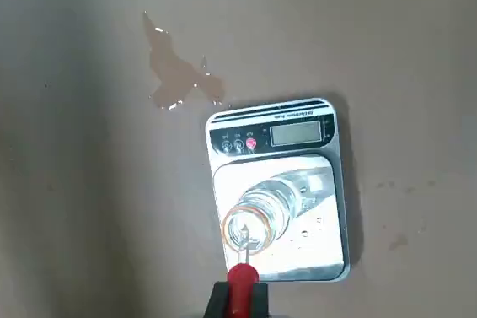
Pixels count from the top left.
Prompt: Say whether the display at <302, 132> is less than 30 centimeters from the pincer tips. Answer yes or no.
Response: yes

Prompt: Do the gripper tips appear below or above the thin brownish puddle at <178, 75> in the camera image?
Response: below

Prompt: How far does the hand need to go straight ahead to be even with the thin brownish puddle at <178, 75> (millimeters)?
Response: roughly 258 millimeters

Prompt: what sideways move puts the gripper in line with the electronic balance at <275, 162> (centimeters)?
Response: 2.3 centimeters to the right

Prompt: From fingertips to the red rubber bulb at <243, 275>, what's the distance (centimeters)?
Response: roughly 1.2 centimeters

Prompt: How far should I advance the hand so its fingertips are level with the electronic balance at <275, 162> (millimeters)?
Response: roughly 205 millimeters

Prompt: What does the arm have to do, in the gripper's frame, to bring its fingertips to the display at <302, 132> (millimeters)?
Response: 52 millimeters to the right, 87 millimeters up, 203 millimeters forward

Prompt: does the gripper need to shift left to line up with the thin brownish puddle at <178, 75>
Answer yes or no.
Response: yes

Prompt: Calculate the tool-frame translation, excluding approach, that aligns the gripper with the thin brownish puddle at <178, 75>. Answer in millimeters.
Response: 92 millimeters to the left, 158 millimeters up

